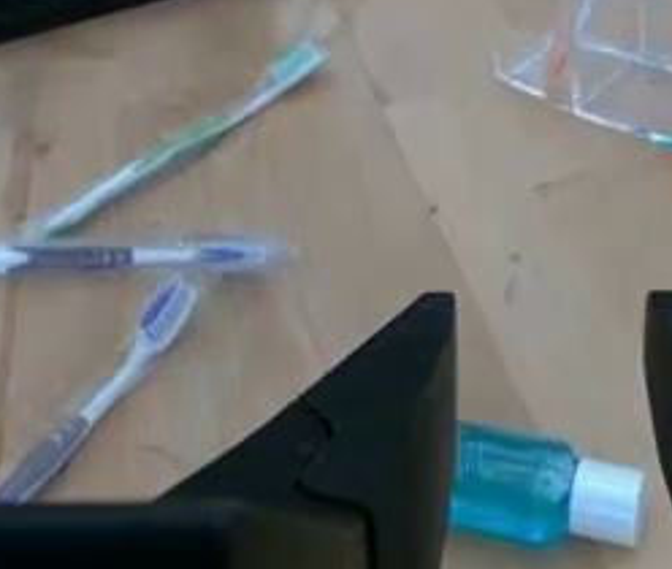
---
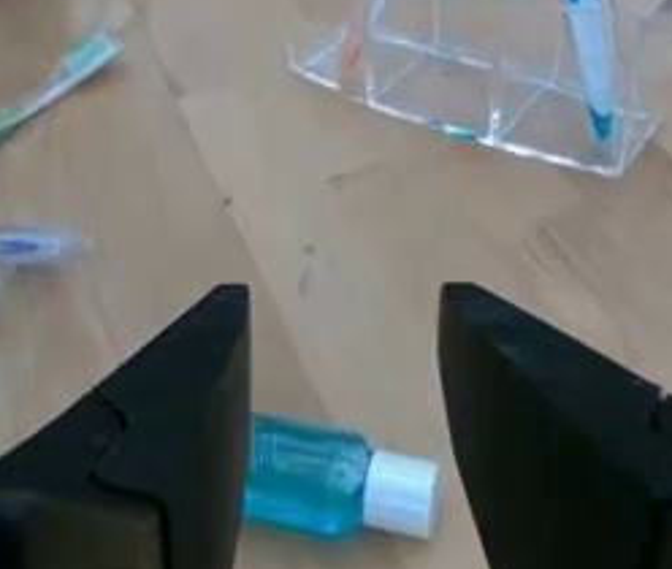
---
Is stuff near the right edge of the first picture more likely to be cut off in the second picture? no
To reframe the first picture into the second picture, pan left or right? right
